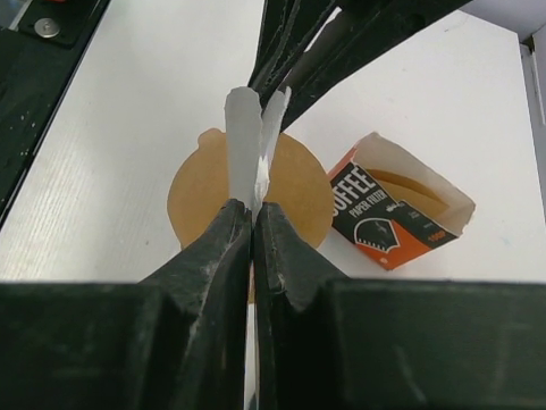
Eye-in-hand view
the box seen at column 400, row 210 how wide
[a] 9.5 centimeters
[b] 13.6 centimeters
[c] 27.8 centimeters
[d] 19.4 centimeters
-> [b] 13.6 centimeters
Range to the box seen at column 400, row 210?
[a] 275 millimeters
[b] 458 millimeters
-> [b] 458 millimeters
